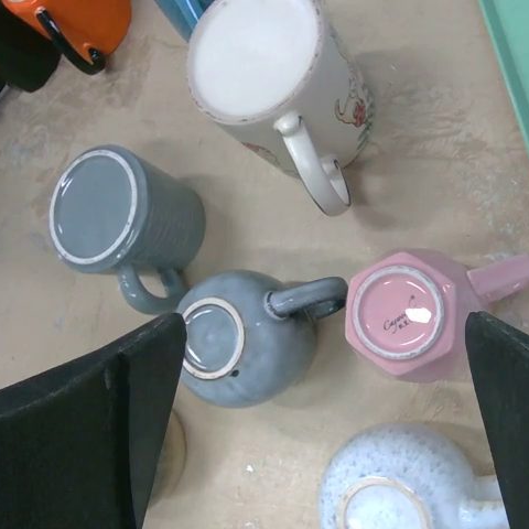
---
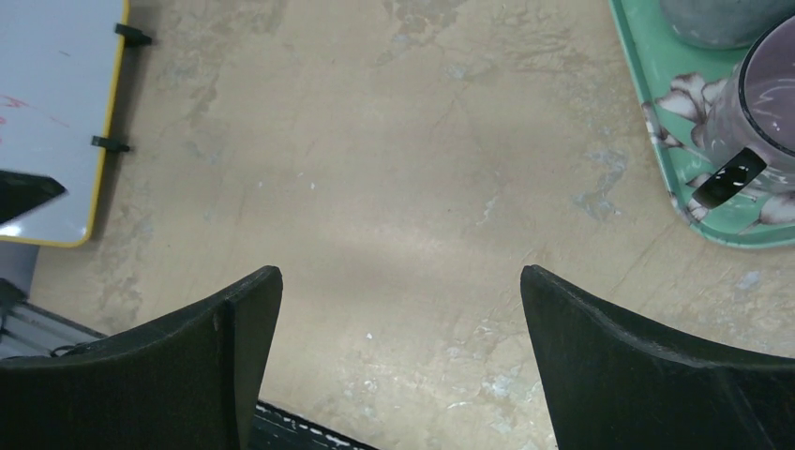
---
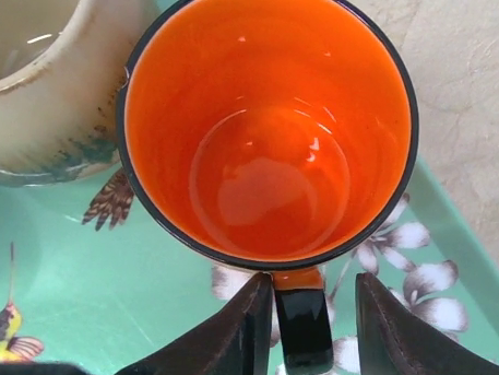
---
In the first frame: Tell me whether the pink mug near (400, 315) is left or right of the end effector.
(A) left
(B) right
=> (B)
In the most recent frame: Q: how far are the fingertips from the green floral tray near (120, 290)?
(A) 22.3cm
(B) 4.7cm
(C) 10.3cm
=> (C)
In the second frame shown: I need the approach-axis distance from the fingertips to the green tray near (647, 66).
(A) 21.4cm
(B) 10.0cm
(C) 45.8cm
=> (A)
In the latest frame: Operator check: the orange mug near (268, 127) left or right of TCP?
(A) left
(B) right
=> (A)
